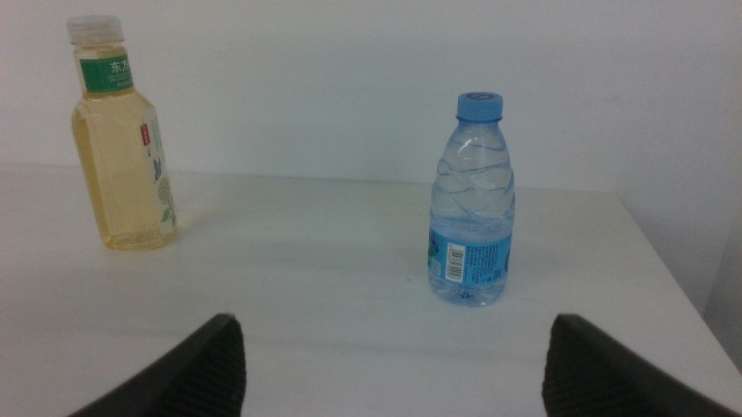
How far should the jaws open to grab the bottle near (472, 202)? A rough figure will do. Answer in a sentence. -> The estimated width of the bottle near (472, 202) is 6cm.
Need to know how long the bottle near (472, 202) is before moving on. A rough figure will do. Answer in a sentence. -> The real-world length of the bottle near (472, 202) comes to approximately 16cm.
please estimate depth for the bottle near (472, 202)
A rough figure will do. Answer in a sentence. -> As far as I can tell, the bottle near (472, 202) is 38cm from the camera.
